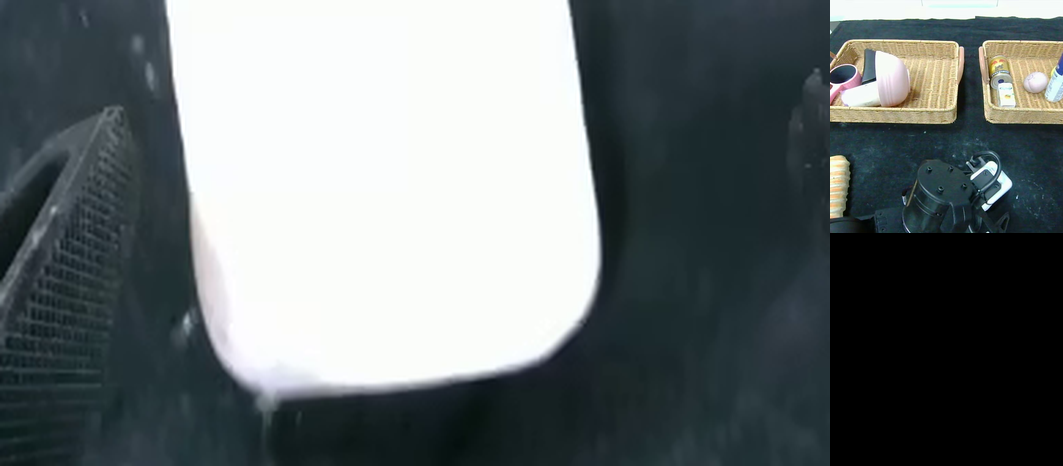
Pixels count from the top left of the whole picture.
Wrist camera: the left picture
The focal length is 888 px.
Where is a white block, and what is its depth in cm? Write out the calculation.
Pixel: (376, 105)
Edge pixels: (182, 130), (579, 80)
Size in the image = sqrt((579 - 182)^2 + (130 - 80)^2) = 400 px
Actual size: about 6.1 cm
Distance = focal length * actual size / size in the image = 888 * 6.1 / 400 = 13.5 cm
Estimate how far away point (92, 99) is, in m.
0.150
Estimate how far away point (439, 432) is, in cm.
14.6
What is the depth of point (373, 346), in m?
0.129
